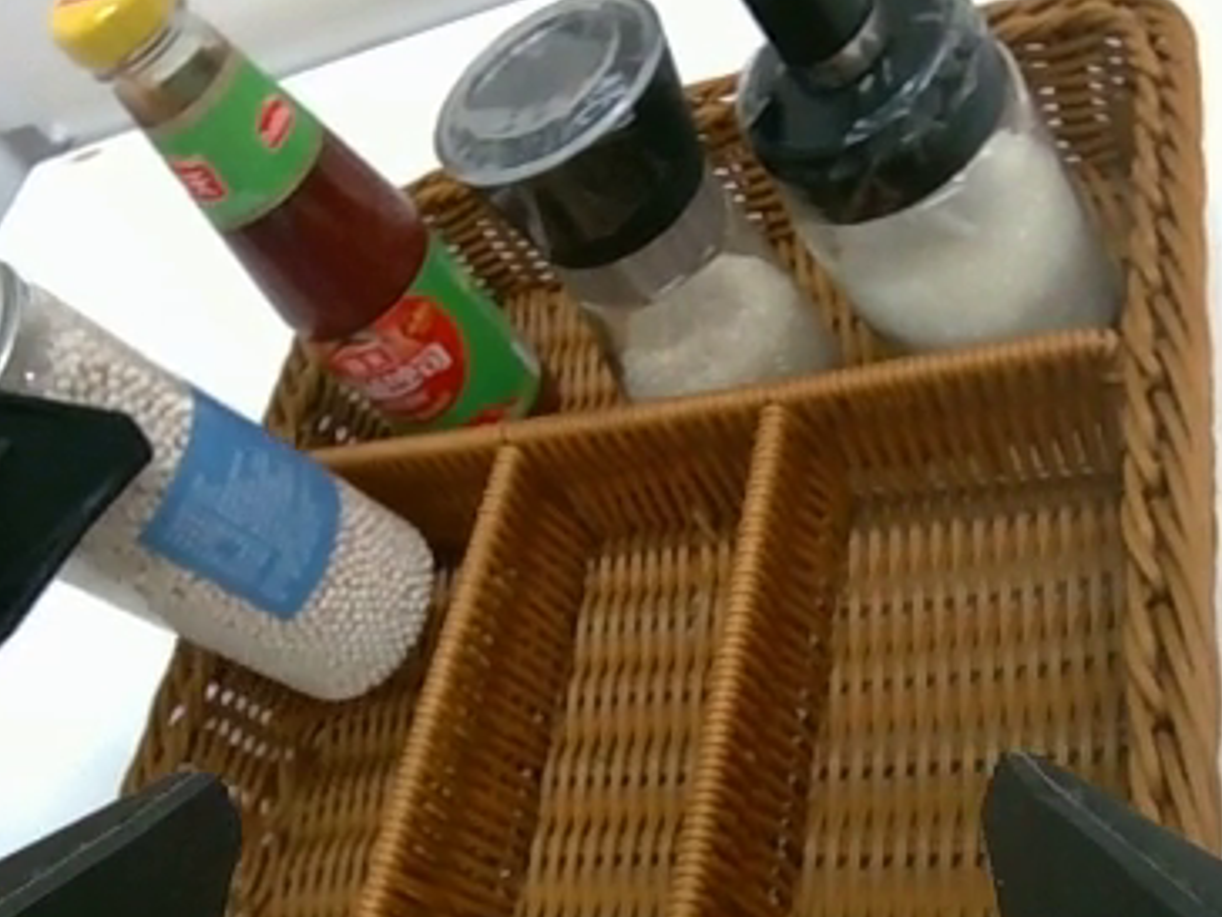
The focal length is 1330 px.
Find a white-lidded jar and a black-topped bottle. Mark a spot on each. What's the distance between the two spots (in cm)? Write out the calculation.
White-lidded jar: at (236, 542), depth: about 33.1 cm
Black-topped bottle: at (894, 122), depth: about 28.4 cm
Difference in the image plane: about 17.9 cm
Depth difference = 33.1 - 28.4 = 4.7 cm
Straight-line distance = sqrt(difference in the image plane^2 + depth difference^2) = sqrt(17.9^2 + 4.7^2) = 18.5 cm
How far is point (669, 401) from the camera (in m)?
0.355
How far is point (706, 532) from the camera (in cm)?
39.4
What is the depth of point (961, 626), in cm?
34.1
